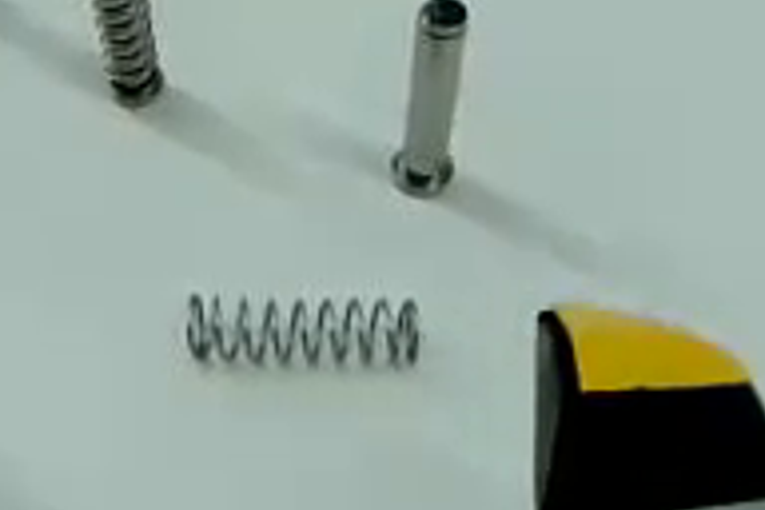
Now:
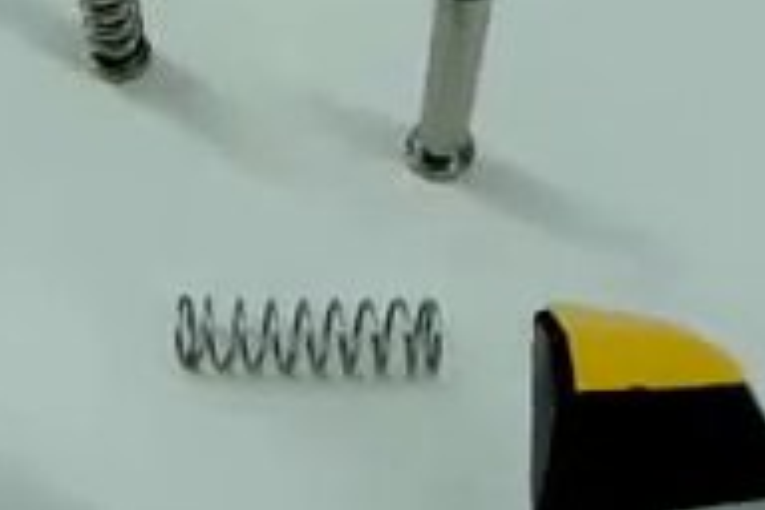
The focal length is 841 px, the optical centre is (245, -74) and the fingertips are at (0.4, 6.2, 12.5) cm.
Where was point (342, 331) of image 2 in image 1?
[332, 327]
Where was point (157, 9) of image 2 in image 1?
[169, 43]
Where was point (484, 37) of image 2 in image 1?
[459, 71]
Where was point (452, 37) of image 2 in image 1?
[430, 71]
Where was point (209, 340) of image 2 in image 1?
[216, 335]
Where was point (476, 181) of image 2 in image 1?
[453, 197]
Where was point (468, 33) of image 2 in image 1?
[445, 67]
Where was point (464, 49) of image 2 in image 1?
[442, 81]
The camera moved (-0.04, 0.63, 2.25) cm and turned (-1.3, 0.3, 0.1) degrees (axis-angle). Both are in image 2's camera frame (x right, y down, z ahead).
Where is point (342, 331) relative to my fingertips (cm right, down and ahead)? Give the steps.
Match in image 1: (332, 327)
Lens distortion: too large to triangulate
Depth by eye ≈ 15.5 cm
Right of the camera ≈ 1.9 cm
Down from the camera ≈ 8.2 cm
Offset = (right, down, depth) - fingertips = (1.9, 8.2, 15.5) - (0.4, 6.2, 12.5) = (1.5, 2.0, 3.0) cm
Between the fingers? no
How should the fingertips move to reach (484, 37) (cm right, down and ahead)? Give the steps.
Match in image 1: (459, 71)
Lens distortion: small
Corrected for the turn = (459, 71) rotated by (1.3, -0.3, -0.1) degrees = (454, 51)
Disparity in x = 454 - 484 = -30 px
Pixels from centre = 454 - 245 = 209 px
Depth = (focal length * move right - pixels from centre * move ahead) / disparity = (841 * (-0.04) - 209 * 2.25) / (-30) = (-33.64 - 470.25) / (-30) = -503.89 / (-30) = 16.8 cm
Right of the camera ≈ 4.9 cm
Down from the camera ≈ 2.3 cm
Offset = (right, down, depth) - fingertips = (4.9, 2.3, 16.8) - (0.4, 6.2, 12.5) = (4.5, -3.9, 4.3) cm
Between the fingers? no
